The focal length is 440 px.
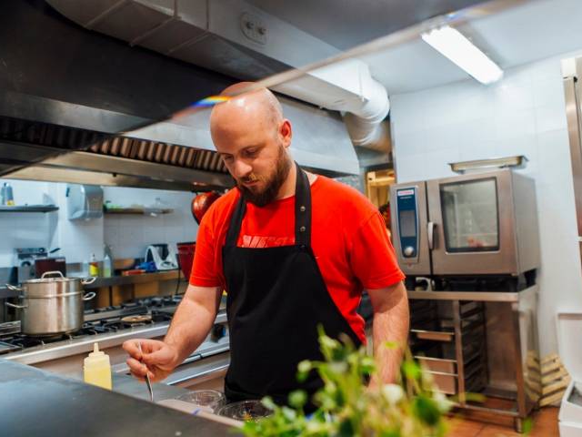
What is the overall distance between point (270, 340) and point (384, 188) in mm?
4217

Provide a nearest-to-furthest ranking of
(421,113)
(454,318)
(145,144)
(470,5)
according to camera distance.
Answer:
(470,5) → (145,144) → (454,318) → (421,113)

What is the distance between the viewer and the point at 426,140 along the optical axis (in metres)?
4.07

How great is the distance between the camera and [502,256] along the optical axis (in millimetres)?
3092

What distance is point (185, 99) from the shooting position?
2.01 metres

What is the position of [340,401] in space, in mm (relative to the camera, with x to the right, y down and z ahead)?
(39, 143, 345)

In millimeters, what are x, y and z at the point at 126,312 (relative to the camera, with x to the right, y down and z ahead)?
(-1004, 576, 2709)

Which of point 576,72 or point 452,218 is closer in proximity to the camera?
point 576,72

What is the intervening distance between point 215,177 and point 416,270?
1.70 metres

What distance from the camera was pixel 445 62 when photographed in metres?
3.41

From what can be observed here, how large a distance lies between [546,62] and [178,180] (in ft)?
9.74

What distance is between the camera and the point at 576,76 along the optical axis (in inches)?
87.0

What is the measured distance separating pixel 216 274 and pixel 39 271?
3.19m

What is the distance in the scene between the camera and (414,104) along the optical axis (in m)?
4.14

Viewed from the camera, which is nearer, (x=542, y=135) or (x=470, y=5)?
(x=470, y=5)

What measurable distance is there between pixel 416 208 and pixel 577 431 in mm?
1726

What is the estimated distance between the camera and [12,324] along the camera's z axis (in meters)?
2.42

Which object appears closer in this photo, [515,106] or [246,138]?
[246,138]

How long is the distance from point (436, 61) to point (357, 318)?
2695 mm

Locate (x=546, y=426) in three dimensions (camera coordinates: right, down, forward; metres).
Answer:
(1.73, 1.41, 3.00)

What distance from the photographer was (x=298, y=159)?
2721 millimetres

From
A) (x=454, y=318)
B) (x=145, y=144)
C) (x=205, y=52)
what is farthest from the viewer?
(x=454, y=318)

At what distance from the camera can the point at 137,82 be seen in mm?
1838
